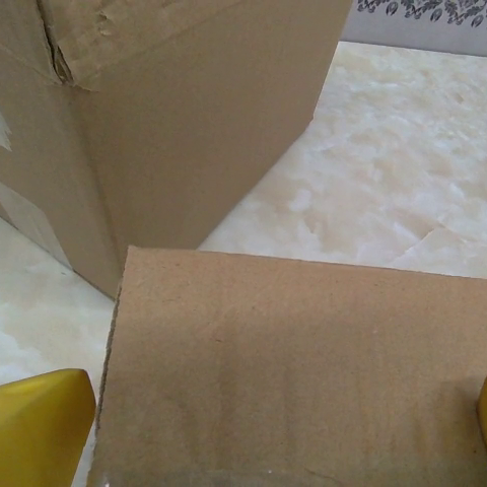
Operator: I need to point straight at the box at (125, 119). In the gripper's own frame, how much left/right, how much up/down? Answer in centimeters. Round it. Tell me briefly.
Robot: Go 5 cm left and 5 cm up.
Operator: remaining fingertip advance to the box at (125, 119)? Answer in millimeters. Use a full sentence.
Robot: Along the gripper's pointing direction, the box at (125, 119) lies ahead of the fingertips by 65 mm.
